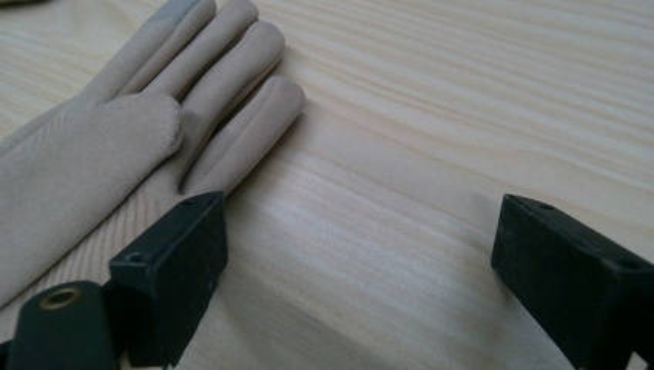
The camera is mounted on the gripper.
Q: Depth estimate for the glove located at 116,139, please.
A: 8.9 cm
B: 15.3 cm
A: A
Q: Depth estimate for point 48,168, please.
A: 4.1 cm
B: 8.6 cm
A: B
Q: Depth estimate for point 457,20, please.
A: 15.8 cm
B: 26.0 cm
C: 69.9 cm
D: 42.6 cm
A: A
Q: Depth estimate for point 301,164, please.
A: 24.4 cm
B: 12.2 cm
A: B
